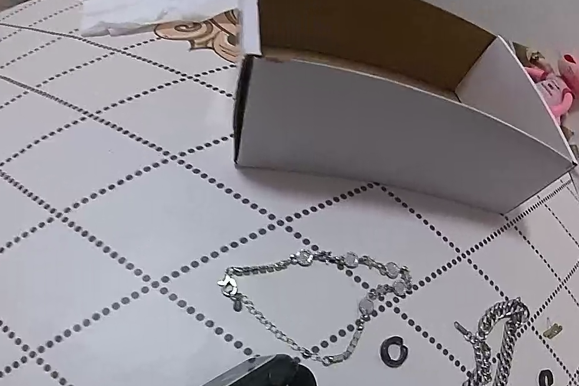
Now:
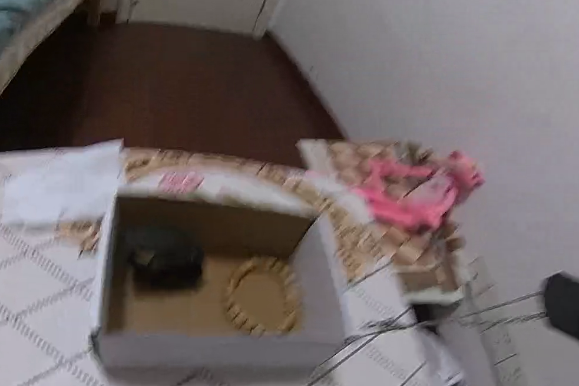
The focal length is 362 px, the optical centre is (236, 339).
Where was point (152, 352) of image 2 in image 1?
[327, 119]
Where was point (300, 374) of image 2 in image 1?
[491, 214]
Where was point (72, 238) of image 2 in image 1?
[177, 37]
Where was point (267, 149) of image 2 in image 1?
hidden
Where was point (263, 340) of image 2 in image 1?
[487, 122]
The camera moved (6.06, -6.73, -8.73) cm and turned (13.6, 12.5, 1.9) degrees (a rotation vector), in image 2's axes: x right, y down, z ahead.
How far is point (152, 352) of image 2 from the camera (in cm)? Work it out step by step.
In image 1: (327, 119)
Lens distortion: too large to triangulate
Depth by eye ≈ 23.6 cm
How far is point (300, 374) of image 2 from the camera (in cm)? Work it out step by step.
In image 1: (491, 214)
Lens distortion: too large to triangulate
Depth by eye ≈ 30.9 cm
